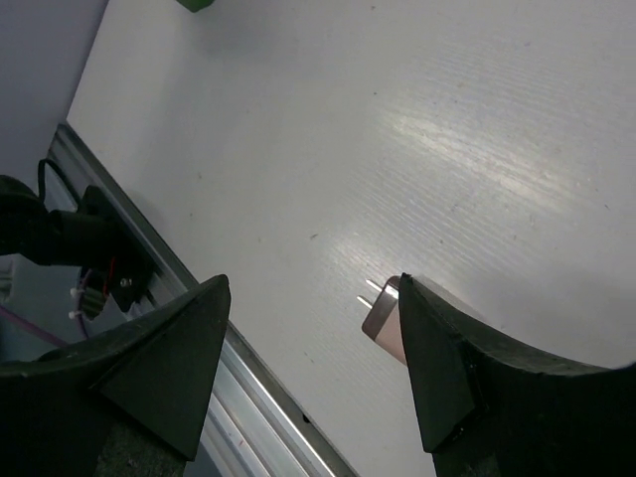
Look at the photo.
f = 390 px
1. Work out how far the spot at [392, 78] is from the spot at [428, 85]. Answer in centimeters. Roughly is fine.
3 cm
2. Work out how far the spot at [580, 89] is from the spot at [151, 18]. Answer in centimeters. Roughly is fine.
51 cm
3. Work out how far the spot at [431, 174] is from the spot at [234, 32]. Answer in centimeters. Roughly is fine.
27 cm
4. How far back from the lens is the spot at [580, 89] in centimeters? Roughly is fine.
21 cm
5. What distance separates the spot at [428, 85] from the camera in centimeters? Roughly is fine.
26 cm
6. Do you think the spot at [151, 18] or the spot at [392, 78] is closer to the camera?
the spot at [392, 78]
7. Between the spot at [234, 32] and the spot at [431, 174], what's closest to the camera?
the spot at [431, 174]
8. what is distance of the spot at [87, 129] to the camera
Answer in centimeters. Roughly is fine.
57 cm
